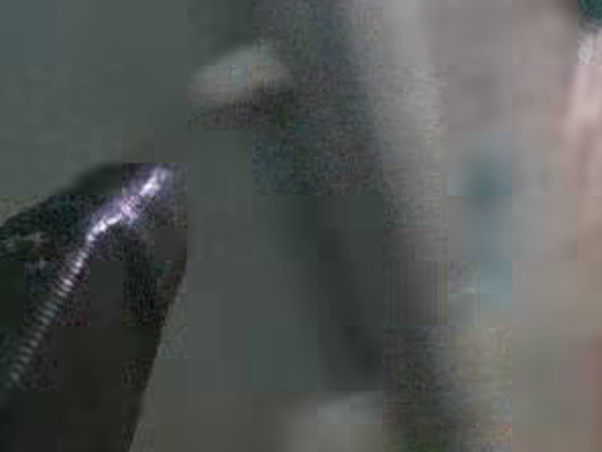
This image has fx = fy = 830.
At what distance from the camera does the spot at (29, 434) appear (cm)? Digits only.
6.6
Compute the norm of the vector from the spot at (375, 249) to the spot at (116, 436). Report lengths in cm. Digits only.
17.0
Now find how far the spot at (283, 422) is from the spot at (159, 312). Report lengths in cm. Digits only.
21.4
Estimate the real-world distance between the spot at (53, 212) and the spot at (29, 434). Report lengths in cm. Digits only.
2.3
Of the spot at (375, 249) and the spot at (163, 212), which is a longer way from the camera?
spot at (375, 249)
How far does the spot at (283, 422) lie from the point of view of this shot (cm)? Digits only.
30.0
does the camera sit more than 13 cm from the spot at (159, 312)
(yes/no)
No
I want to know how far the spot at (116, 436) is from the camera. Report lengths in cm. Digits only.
8.2
